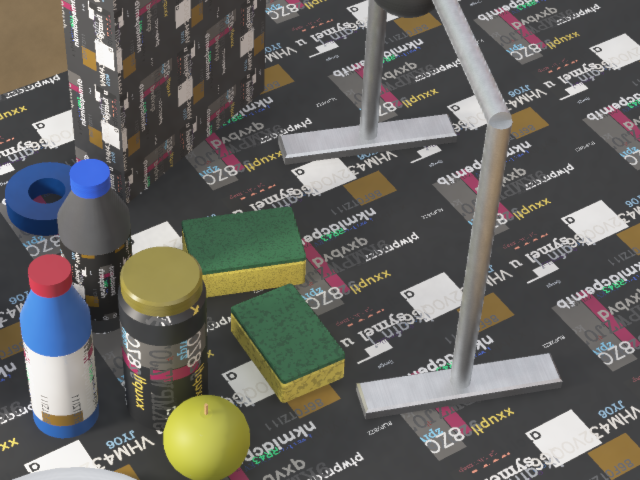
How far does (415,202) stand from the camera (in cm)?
144.9

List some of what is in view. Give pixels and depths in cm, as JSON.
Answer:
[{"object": "bottle", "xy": [58, 350], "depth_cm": 118.3}]

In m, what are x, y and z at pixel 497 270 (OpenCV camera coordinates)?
(0.150, 0.026, 1.396)

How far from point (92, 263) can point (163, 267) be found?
11.0 cm

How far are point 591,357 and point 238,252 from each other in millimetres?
299

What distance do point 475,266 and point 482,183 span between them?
0.264 ft

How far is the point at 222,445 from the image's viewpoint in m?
1.195

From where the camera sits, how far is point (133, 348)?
3.933 feet

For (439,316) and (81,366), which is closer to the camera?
(81,366)

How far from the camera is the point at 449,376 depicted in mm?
1297

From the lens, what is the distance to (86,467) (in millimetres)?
1213

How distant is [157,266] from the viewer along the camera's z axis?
1183mm

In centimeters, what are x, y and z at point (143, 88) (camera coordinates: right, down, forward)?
(-14.7, -12.6, 136.9)

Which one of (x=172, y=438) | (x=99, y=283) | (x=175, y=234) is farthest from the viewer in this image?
(x=175, y=234)

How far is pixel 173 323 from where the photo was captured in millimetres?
1171

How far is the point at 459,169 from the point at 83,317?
0.435 metres

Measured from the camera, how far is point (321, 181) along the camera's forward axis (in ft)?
4.802
